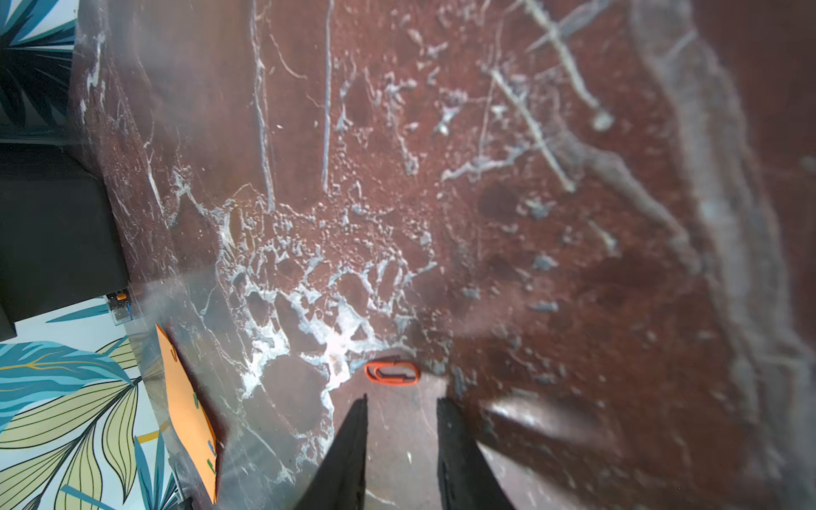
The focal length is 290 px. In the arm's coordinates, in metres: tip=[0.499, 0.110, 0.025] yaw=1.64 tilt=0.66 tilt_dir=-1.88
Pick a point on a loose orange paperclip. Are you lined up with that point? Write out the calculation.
Loose orange paperclip: at (392, 372)
Spot straight below the gripper: (419, 395)
Error right in the picture ≈ -0.012 m
Error up in the picture ≈ 0.004 m
Picture right, in the arm's axes = (cos(yaw), sin(yaw)) = (cos(1.64), sin(1.64)) = (-0.069, 0.998)
Picture up, in the arm's axes = (-sin(yaw), cos(yaw)) = (-0.998, -0.069)
Move = error right * picture right + error up * picture up = -0.012 * (-0.069, 0.998) + 0.004 * (-0.998, -0.069) = (-0.003, -0.012) m
New position = tip + move = (0.499, 0.110) + (-0.003, -0.012) = (0.496, 0.098) m
Distance to move = sqrt((-0.003)^2 + (-0.012)^2) = 0.012 m
Lined up (within 0.02 m)? 0.012 < 0.02, so yes
